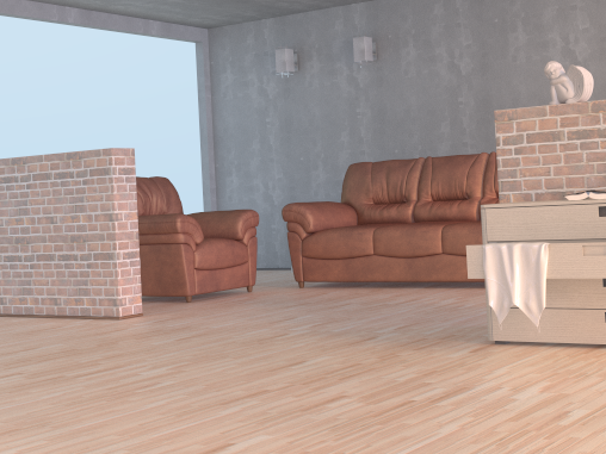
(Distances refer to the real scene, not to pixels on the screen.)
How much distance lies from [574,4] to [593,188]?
4.18m

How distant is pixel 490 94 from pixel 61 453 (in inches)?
261

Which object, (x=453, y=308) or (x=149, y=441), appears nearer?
(x=149, y=441)

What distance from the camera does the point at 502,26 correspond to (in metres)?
8.90

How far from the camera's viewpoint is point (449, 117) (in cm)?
924

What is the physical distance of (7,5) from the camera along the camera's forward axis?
8.68 meters

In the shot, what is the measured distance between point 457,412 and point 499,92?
6.06 meters

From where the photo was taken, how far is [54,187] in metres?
6.83

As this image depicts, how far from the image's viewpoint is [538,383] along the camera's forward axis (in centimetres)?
368

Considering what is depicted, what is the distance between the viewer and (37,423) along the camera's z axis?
3.48 metres

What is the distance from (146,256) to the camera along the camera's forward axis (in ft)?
24.7

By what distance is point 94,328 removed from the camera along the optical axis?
6.17 meters

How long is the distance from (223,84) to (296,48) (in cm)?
96

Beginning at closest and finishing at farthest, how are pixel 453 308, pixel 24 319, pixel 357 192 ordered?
pixel 453 308
pixel 24 319
pixel 357 192

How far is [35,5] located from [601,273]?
6.25m

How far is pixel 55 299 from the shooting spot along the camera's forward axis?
6870 mm

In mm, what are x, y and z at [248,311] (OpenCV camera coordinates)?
(-336, 523, 6616)

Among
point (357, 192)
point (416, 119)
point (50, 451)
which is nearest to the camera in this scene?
point (50, 451)

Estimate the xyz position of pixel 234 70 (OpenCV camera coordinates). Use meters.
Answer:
(-0.69, -1.57, 10.58)

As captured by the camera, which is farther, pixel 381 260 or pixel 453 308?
pixel 381 260

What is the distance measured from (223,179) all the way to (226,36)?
1447mm

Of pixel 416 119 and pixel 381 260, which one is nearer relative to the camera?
pixel 381 260

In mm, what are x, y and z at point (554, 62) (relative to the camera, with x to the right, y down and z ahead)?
(1189, -779, 4948)
